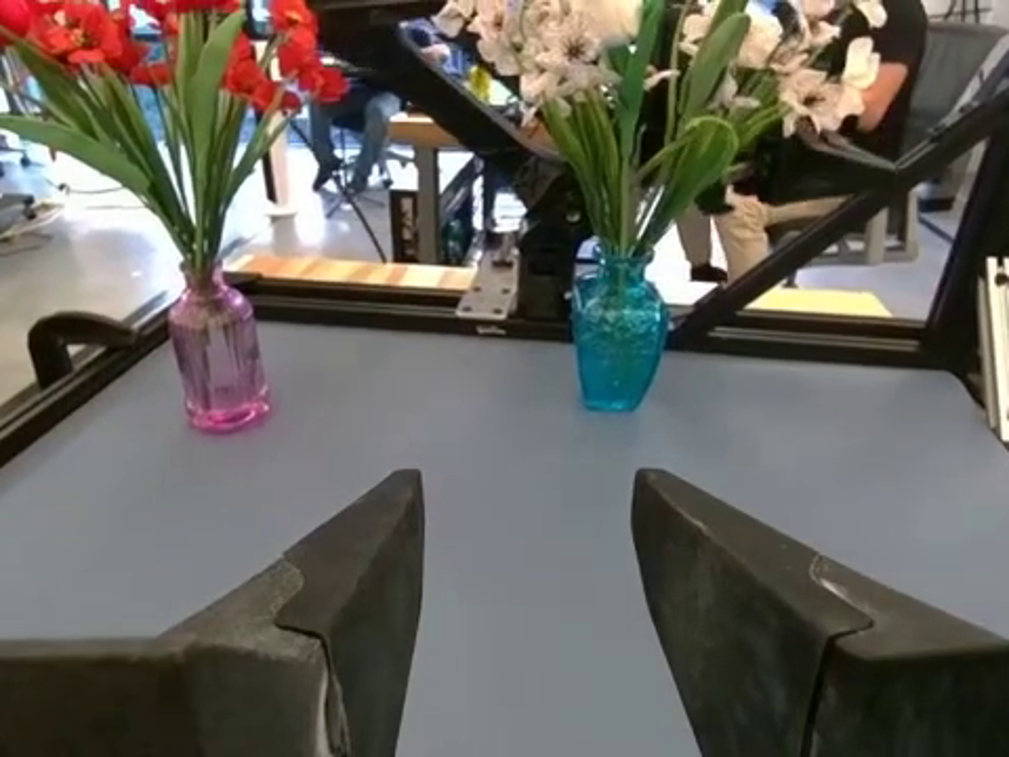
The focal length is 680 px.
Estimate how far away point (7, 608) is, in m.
0.372
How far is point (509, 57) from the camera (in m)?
0.428
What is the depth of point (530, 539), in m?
0.418
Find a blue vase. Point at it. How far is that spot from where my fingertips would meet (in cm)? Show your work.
Where the fingertips would meet: at (528, 504), depth ≈ 11.0 cm
Blue vase: at (619, 312), depth ≈ 49.7 cm
Ahead = object depth - fingertip depth = 49.7 - 11.0 = 38.7 cm
Right of the fingertips ≈ 10.2 cm
Down from the fingertips ≈ -7.2 cm
Distance = sqrt(ahead^2 + right^2 + down^2) = sqrt(38.7^2 + 10.2^2 + (-7.2)^2) = 40.7 cm
